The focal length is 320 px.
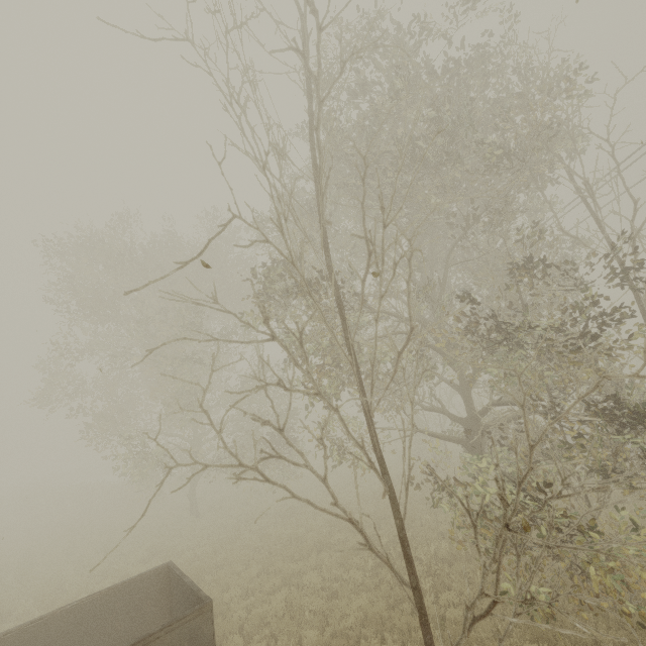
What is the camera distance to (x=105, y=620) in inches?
273

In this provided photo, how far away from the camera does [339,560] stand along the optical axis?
10.8 meters

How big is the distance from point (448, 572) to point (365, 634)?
10.4 ft

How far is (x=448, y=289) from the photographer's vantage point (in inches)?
568

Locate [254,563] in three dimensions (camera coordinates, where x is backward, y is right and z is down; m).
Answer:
(-11.90, -2.51, 8.87)

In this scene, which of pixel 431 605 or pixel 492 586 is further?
pixel 492 586

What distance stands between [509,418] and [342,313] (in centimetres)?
818

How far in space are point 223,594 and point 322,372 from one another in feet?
26.9

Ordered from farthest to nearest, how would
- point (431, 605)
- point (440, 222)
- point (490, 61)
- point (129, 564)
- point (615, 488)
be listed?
point (129, 564) > point (440, 222) > point (490, 61) > point (431, 605) > point (615, 488)

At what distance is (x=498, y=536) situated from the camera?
3756 mm

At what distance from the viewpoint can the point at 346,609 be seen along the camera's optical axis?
844cm

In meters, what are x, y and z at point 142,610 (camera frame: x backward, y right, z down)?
(-7.35, -4.10, 6.54)

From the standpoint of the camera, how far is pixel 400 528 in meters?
5.16

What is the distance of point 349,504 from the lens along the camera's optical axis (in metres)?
16.2

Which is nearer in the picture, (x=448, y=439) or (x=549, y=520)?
(x=549, y=520)

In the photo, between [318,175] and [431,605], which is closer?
[318,175]

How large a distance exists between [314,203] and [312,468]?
9.56m

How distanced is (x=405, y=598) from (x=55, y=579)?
14.1 meters

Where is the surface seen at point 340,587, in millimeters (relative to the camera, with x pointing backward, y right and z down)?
(-9914, 542, 8133)

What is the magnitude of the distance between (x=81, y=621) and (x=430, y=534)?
1038 centimetres

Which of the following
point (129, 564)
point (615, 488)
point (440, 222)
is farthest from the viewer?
point (129, 564)

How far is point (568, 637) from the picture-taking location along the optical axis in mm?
6633
